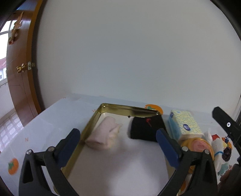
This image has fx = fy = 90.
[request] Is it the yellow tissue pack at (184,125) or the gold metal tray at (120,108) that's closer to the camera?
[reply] The closer one is the yellow tissue pack.
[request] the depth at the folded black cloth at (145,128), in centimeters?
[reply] That's 23.9 centimeters.
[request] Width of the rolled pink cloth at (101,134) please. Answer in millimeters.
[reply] Maybe 62 millimeters.
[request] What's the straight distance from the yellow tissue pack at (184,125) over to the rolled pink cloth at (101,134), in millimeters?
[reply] The distance is about 235 millimeters.
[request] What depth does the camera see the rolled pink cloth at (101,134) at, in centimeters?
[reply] Maybe 20.9 centimeters.
